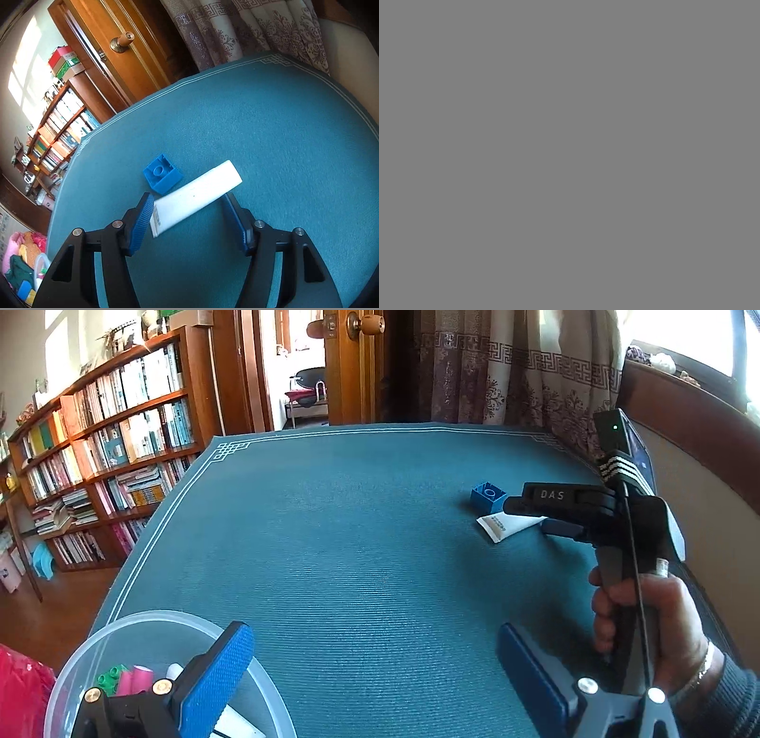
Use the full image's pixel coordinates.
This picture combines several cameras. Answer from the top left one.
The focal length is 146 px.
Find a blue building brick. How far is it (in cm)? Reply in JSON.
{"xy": [162, 176], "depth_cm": 14.8}
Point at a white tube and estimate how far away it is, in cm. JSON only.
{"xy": [197, 198], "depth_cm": 12.7}
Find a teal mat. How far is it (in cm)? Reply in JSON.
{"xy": [272, 133], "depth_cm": 14.1}
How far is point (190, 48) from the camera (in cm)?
44.2
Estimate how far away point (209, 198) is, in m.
0.12
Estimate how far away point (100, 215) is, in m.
0.18
